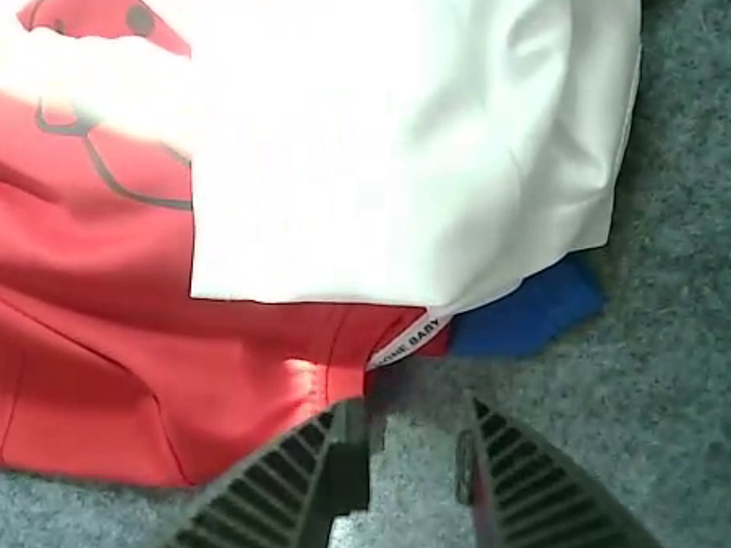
Input: Is it pixel (532,120) or the red shirt located at (73,315) that's closer to the camera?
Output: pixel (532,120)
Input: Tell me the distance from the camera to pixel (153,425). Measure in centimetres. A rough figure will do. Just the number.
Output: 26
Input: Compute the depth of pixel (501,386) in camera coordinates. Measure in centimetres. A rough figure will do. Just the number.
Output: 25
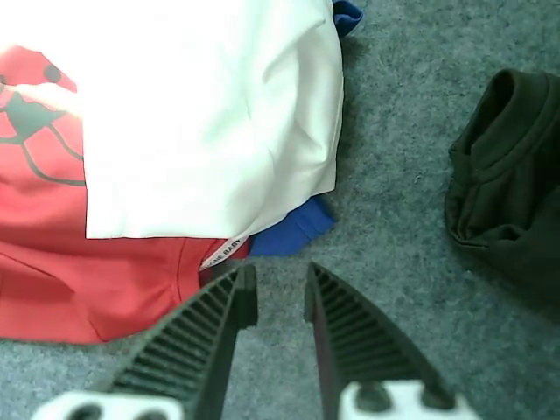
Input: Is it pixel (353,325) or the red shirt located at (53,262) that's closer to the camera?
Output: pixel (353,325)
Input: Tell me the distance from the camera to the blue shirt located at (294,231). Measure in centimetres. A rough figure will do. Just the number.
Output: 24
Input: Compute the depth of pixel (292,351) in camera coordinates. Measure in centimetres. A rough figure will do. Just the number.
Output: 24
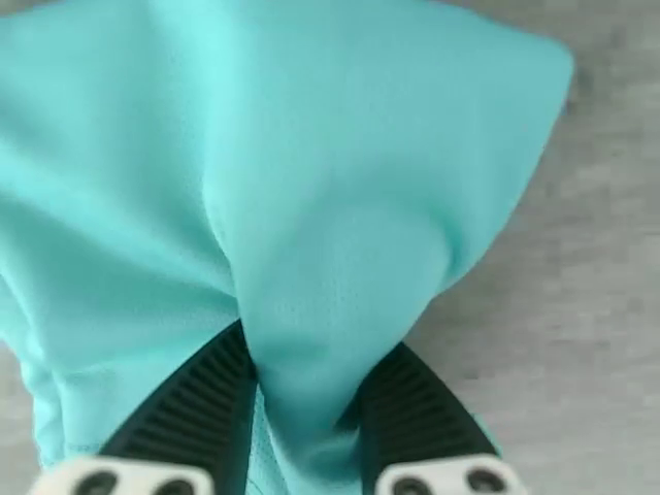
Input: Is it pixel (521,137) or pixel (518,213) that's closer to the camera?
Output: pixel (521,137)
Input: Tell me the distance from the camera to pixel (98,160). Measure in centimetres. A rough figure will do. Just the number.
Output: 12
Input: Compute the depth of pixel (90,360) in camera coordinates. Measure in centimetres. A rough figure will do. Just the number.
Output: 14
